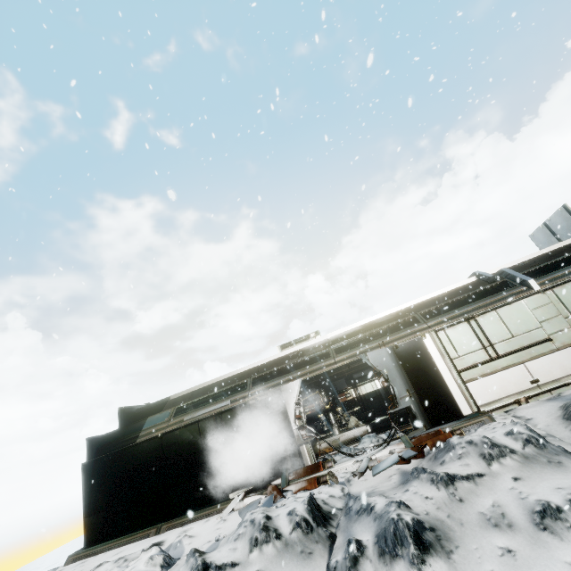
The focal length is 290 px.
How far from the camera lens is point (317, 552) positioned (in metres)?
5.26

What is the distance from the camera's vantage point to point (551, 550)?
3.90m

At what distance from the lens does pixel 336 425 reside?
51.7ft

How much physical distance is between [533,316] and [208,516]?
1214 centimetres

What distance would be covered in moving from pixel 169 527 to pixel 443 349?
10.6 m

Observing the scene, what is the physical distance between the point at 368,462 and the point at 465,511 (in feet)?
10.4

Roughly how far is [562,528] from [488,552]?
1.08 m

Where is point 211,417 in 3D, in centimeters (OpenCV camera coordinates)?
(-275, 492, 1066)

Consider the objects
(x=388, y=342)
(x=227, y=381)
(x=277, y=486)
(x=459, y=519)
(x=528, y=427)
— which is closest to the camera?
(x=459, y=519)

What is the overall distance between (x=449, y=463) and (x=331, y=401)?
12335 mm

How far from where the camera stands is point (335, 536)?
221 inches

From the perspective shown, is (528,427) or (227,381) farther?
(227,381)

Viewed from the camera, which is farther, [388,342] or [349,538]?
[388,342]

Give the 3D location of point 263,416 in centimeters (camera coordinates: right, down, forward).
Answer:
(-80, 477, 1043)

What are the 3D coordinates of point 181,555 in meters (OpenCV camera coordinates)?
(-2.56, 6.66, 7.04)

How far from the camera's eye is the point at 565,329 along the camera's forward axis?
29.1 feet

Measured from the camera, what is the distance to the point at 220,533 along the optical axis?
734cm

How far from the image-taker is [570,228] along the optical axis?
51.5ft

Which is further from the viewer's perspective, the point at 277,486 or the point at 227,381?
the point at 227,381

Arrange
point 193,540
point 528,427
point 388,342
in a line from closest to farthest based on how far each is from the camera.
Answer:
point 528,427
point 193,540
point 388,342

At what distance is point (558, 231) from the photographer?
16.5 meters

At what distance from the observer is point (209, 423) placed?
34.8 feet

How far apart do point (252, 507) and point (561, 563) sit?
6800 mm
